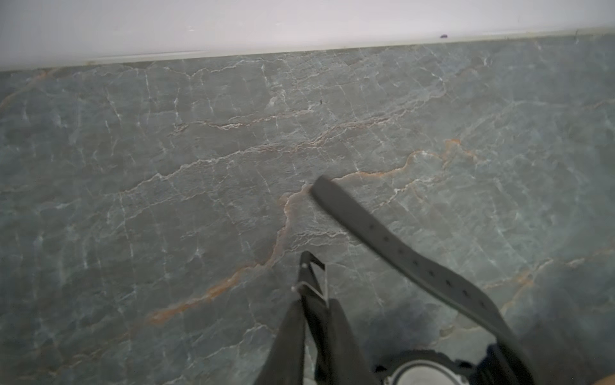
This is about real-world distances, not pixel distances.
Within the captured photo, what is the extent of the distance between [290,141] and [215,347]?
136 millimetres

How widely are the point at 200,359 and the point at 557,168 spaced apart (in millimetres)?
287

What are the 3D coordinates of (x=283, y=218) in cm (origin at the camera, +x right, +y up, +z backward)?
(-1.8, -1.9, -15.1)

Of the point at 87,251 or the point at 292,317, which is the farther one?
the point at 87,251

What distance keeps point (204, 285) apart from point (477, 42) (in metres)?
0.320

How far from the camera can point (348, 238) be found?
0.485 feet

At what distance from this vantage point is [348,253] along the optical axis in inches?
5.70

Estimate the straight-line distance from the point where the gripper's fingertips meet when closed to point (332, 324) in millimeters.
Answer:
20

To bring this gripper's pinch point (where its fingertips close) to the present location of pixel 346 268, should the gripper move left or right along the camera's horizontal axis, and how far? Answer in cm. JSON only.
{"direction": "right", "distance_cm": 2.4}

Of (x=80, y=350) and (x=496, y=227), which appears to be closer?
(x=80, y=350)

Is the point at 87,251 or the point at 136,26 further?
the point at 136,26

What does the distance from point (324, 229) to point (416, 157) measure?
9.2cm

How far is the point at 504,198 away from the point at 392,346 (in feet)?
0.433

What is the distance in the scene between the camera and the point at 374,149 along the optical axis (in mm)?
173

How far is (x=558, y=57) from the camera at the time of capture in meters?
0.218

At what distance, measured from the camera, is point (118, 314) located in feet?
0.418

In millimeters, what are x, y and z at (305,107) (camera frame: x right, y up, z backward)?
(-4, 65, -183)

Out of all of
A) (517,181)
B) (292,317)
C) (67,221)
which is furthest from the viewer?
(517,181)

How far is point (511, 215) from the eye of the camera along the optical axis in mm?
159

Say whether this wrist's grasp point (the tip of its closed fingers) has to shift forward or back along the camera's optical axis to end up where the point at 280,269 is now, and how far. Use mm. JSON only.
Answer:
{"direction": "forward", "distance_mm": 45}

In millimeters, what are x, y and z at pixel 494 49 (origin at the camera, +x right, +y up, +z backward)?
(186, 133, -218)

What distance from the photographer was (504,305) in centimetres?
13.9

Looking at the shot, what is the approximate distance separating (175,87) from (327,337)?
8.22 inches

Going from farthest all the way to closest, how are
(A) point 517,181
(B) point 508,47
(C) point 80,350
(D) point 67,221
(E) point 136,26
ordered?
1. (B) point 508,47
2. (E) point 136,26
3. (A) point 517,181
4. (D) point 67,221
5. (C) point 80,350

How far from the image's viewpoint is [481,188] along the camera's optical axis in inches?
6.50

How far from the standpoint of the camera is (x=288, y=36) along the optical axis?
21.0 cm

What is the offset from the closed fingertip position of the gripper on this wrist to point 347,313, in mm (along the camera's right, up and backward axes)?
(23, -21, -38)
